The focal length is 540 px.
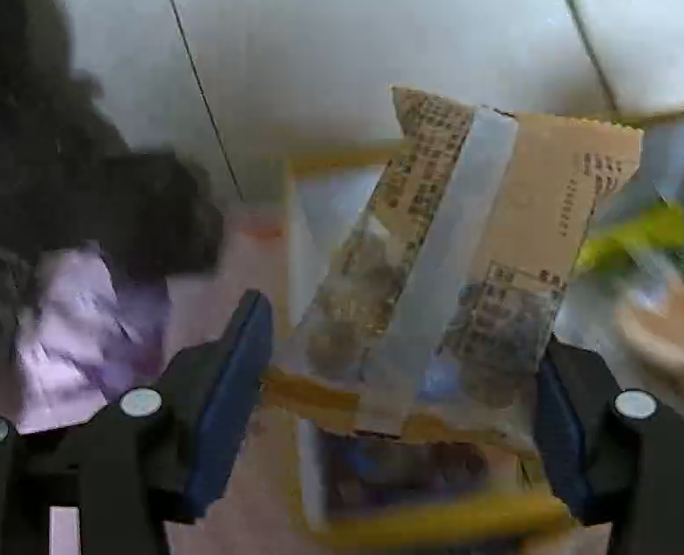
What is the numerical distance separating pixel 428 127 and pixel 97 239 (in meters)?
0.377

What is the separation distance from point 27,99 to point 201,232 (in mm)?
179

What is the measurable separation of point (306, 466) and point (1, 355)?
26.8 cm

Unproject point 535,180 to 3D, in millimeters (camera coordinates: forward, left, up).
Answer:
(106, -40, 19)

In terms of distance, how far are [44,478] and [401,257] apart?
0.077 meters

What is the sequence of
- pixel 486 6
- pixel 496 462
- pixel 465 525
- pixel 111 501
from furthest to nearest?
pixel 486 6 > pixel 496 462 > pixel 465 525 > pixel 111 501

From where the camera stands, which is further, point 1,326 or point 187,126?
point 187,126

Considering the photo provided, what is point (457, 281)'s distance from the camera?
3.98 inches

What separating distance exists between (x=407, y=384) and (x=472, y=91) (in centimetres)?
36.8

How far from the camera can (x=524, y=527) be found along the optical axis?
265 millimetres

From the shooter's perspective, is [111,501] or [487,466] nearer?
[111,501]

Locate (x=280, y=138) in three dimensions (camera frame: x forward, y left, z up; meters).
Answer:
(0.445, 0.053, 0.116)

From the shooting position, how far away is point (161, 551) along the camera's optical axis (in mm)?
57

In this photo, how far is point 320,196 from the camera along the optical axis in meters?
0.368

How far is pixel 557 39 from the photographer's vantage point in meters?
0.369

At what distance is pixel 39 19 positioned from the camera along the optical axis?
337 millimetres

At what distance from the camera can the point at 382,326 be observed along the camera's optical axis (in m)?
0.102

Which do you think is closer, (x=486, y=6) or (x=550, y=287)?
(x=550, y=287)

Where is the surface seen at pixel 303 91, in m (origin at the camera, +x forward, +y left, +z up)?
(0.407, 0.032, 0.145)

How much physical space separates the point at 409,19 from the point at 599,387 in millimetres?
340

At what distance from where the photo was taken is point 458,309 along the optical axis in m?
0.099

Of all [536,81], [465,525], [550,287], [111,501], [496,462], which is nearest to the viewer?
[111,501]

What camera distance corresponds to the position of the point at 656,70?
0.393 meters
